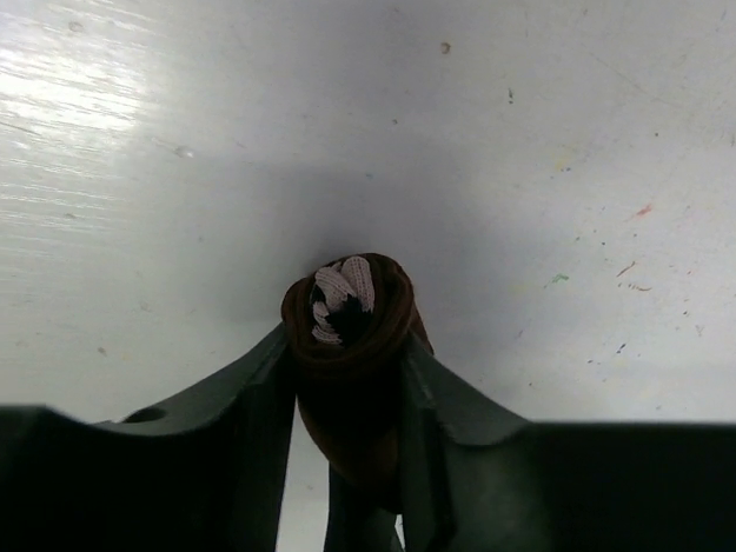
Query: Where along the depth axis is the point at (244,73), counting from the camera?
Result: From where the picture was taken, the point at (244,73) is about 11.5 centimetres away.
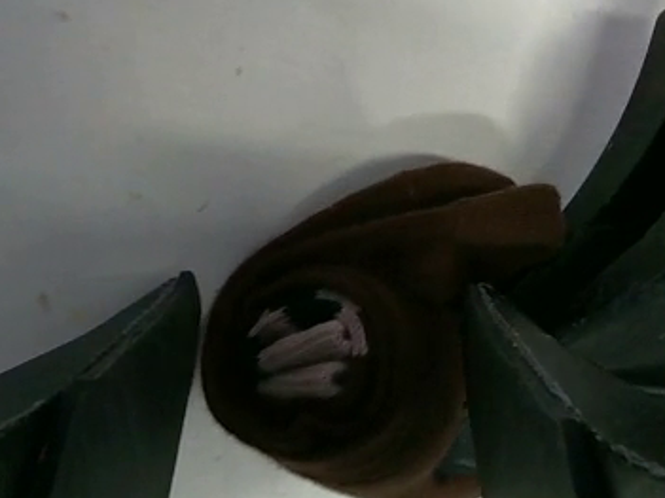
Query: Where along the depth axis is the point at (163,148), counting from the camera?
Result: From where the picture was taken, the point at (163,148) is about 13.9 centimetres away.
